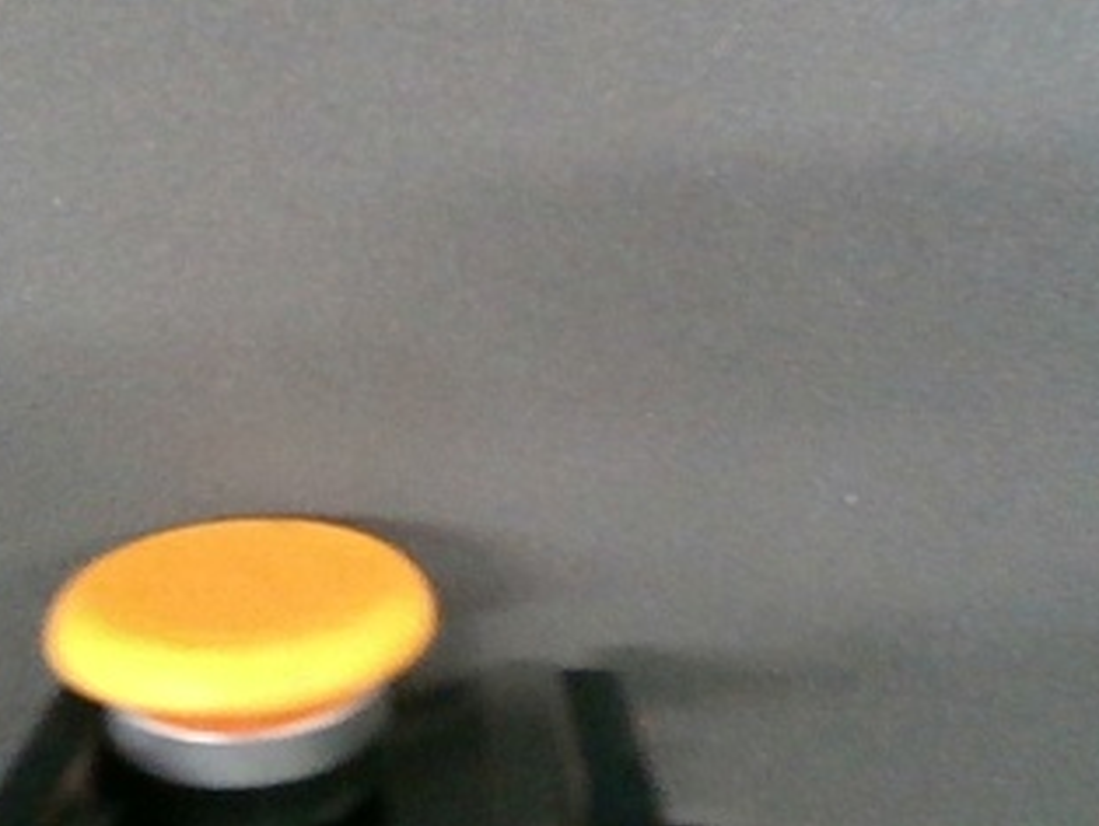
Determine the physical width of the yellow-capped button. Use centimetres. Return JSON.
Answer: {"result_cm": 4.0}
